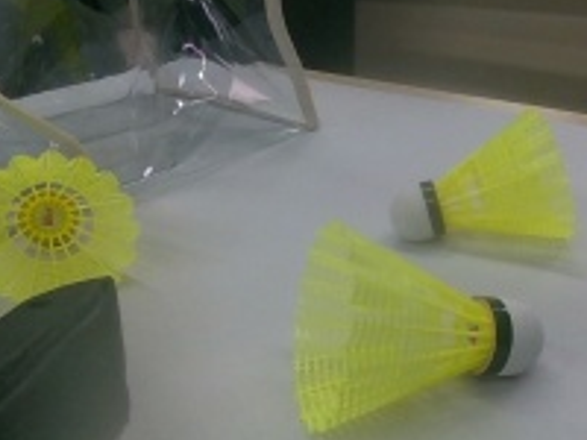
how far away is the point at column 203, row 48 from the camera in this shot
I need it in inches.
17.7in
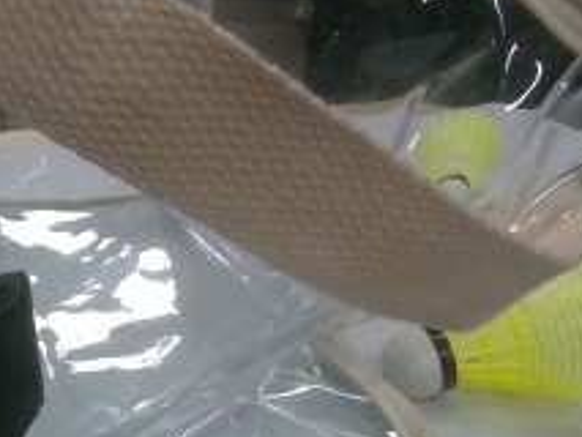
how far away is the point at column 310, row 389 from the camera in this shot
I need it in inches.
8.6in
